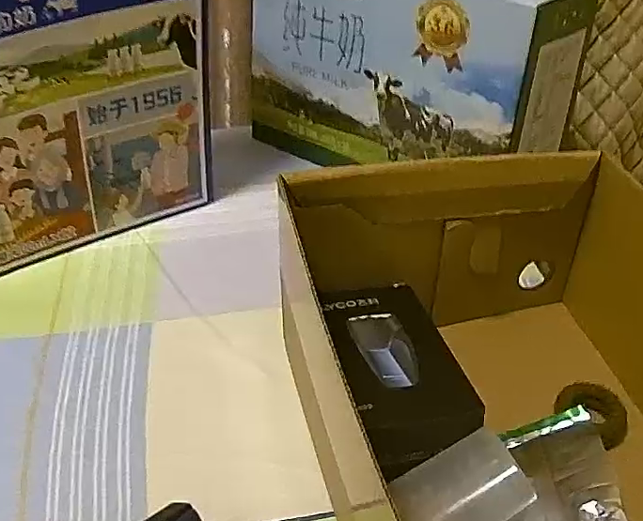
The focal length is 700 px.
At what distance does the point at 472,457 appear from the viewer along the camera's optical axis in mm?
327

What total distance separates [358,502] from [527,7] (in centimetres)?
35.4

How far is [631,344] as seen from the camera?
1.374 ft

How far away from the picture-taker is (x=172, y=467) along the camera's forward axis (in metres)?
0.385

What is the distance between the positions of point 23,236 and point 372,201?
283mm

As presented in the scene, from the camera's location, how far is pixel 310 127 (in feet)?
2.093

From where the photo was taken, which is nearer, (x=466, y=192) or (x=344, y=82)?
(x=466, y=192)

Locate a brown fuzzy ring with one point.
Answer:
[596, 403]

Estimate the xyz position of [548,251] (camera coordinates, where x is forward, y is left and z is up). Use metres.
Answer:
(0.465, -0.155, 0.008)

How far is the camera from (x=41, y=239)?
525 mm

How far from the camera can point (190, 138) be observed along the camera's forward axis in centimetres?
55.4

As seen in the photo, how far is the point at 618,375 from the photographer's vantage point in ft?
1.437

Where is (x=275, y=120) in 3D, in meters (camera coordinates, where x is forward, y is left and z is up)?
(0.663, 0.045, 0.134)

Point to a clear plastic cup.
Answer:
[463, 486]

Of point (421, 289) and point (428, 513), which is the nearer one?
point (428, 513)

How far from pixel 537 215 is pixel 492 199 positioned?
4.1cm

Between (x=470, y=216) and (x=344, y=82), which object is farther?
(x=344, y=82)

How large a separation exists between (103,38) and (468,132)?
0.282 m

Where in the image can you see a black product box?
(398, 375)

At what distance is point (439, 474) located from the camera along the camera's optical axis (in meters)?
0.329
